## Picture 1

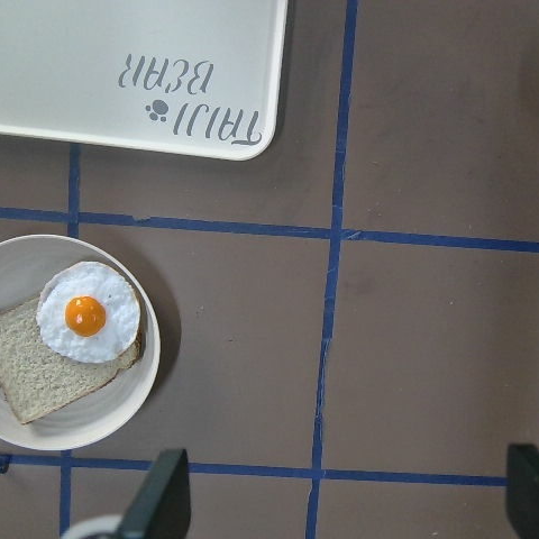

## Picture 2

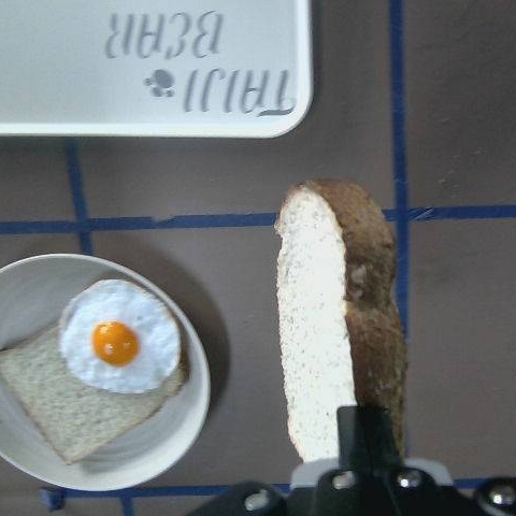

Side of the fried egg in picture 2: left.
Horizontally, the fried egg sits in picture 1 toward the left.
